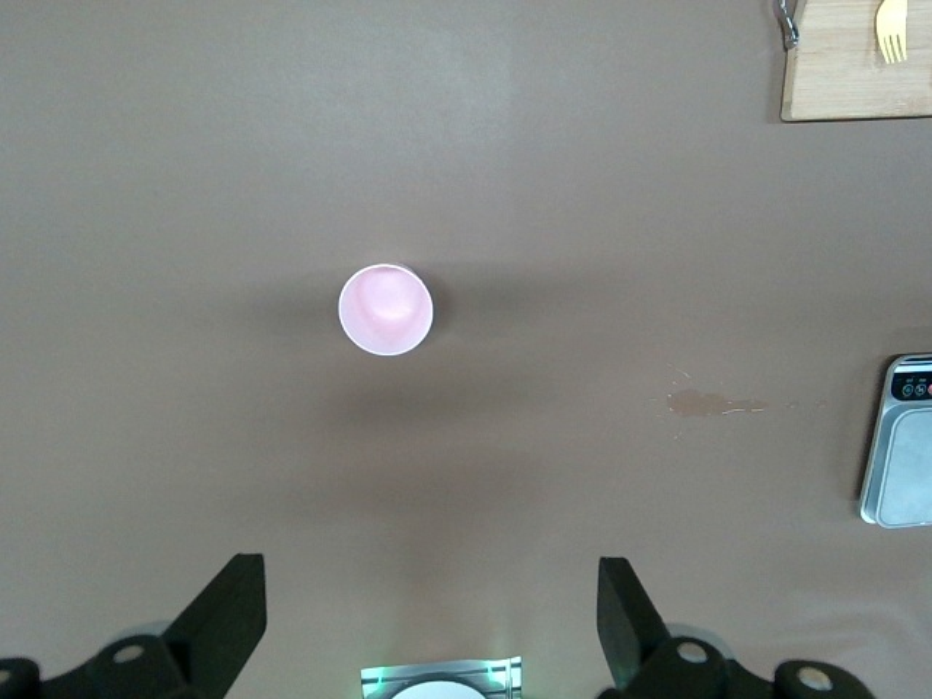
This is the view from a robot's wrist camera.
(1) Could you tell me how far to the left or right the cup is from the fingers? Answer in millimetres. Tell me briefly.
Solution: 69 mm to the left.
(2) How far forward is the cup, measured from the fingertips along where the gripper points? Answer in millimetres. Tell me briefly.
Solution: Something like 381 mm.
